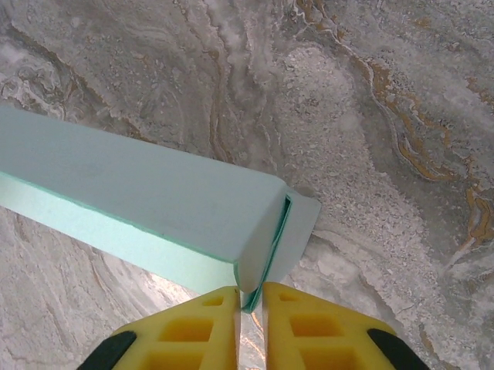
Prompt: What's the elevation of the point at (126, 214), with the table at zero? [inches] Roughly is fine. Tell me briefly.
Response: It's 5in up.

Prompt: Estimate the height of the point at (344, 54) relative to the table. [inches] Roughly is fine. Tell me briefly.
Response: It's 0in up.

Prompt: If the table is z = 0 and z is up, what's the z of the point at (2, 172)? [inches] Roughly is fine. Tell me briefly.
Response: Its height is 5in.

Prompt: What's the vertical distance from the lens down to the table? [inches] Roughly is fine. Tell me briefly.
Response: It's 8in up.

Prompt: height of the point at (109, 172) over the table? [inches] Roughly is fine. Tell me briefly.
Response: Its height is 4in.

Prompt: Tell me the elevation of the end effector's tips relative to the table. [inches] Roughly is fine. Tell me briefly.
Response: I'd estimate 4in.

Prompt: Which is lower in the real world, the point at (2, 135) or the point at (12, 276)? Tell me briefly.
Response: The point at (12, 276) is lower.

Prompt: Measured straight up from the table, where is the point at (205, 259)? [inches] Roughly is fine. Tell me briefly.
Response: It's 5in up.

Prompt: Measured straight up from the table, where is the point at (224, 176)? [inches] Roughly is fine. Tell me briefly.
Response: Its height is 4in.

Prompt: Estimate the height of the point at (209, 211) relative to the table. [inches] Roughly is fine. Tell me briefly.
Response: Its height is 4in.

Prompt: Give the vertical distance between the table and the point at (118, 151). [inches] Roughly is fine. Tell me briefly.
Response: Its height is 4in.

